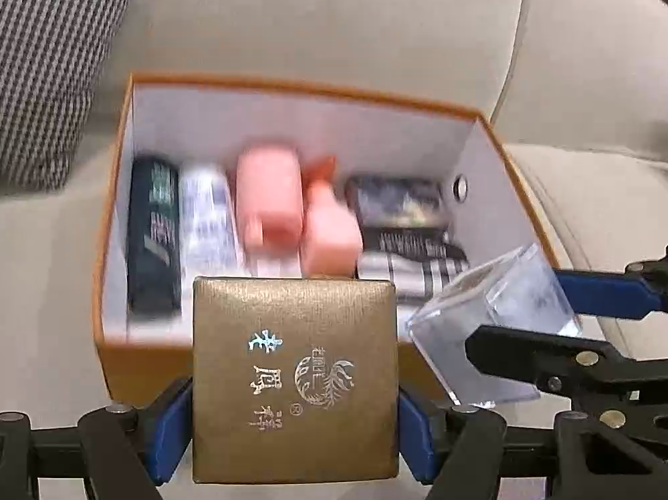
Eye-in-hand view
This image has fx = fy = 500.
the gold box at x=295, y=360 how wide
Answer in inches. Side to side, the width of the gold box at x=295, y=360 is about 2.0 inches.
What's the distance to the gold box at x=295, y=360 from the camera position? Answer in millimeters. From the lens, the gold box at x=295, y=360 is about 120 millimeters away.
